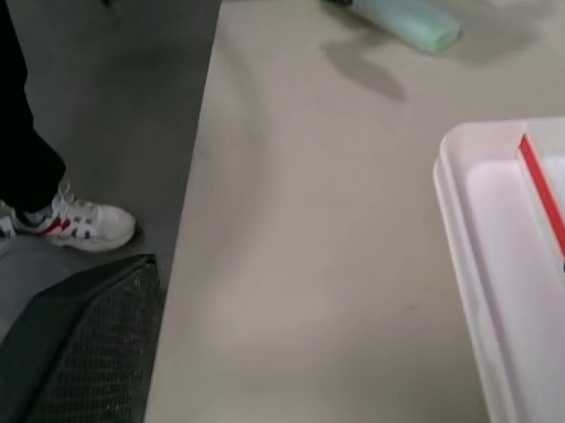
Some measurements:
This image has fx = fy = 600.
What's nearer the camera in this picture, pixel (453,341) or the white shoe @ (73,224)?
pixel (453,341)
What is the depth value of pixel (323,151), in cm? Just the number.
27.9
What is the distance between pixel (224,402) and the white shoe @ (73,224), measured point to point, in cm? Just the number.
89.1
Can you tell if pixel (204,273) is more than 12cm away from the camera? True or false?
true
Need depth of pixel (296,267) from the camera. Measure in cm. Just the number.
23.8
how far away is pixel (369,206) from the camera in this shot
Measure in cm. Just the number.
25.4
